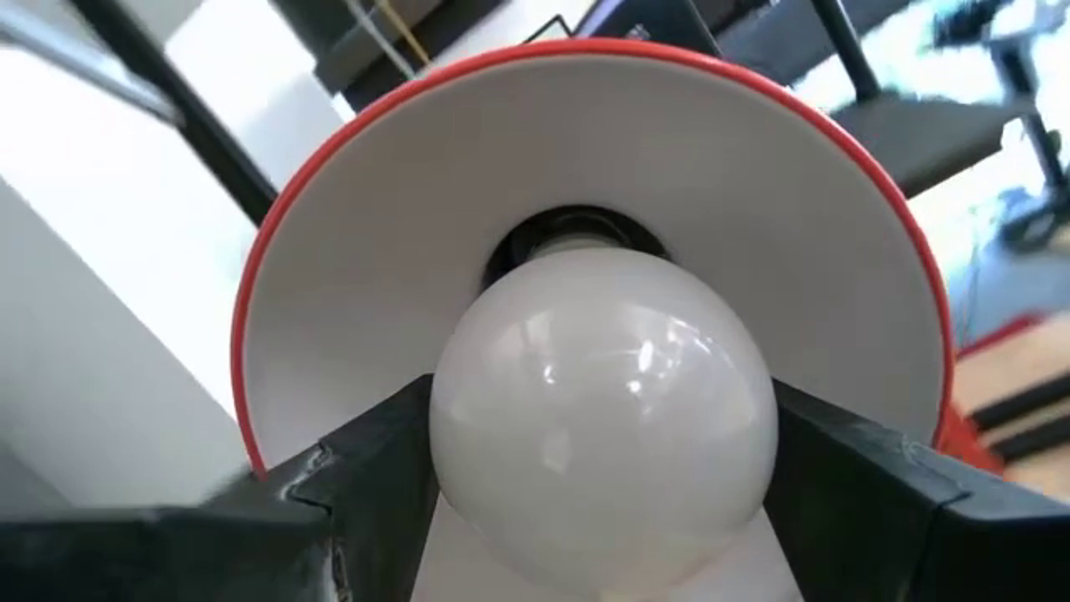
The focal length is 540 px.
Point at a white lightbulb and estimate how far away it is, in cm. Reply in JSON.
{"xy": [602, 418], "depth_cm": 7.9}
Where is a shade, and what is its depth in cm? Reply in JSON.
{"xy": [335, 218], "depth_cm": 11.1}
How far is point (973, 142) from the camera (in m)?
0.768
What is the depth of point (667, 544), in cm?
8.0
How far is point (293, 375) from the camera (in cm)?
11.9
